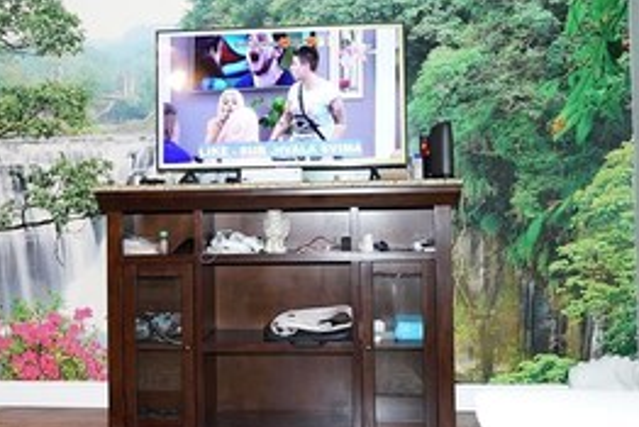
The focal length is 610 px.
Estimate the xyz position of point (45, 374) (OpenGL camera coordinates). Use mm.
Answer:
(-1466, -843, -3239)

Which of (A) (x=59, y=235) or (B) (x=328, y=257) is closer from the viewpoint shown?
(B) (x=328, y=257)

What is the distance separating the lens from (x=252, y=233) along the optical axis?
10.1ft

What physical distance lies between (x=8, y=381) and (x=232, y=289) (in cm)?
132

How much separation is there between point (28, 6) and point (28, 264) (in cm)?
140

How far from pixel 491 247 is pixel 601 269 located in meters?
0.53

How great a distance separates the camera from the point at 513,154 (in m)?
3.05

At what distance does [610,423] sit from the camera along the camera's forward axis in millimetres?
1392

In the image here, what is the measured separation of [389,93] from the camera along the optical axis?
9.78 feet

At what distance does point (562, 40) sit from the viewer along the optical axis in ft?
9.92

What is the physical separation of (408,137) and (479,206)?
1.61ft

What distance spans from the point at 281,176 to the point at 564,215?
1.40m

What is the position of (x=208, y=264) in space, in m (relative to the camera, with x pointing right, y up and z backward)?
(-0.53, -0.23, -2.86)

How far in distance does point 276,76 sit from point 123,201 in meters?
0.95

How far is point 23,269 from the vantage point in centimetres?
324

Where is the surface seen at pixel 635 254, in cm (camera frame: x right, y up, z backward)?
(152, -19, -305)

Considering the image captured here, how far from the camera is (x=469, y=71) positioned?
304 centimetres

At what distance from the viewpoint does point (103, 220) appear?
323 centimetres

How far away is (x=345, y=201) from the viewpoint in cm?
273
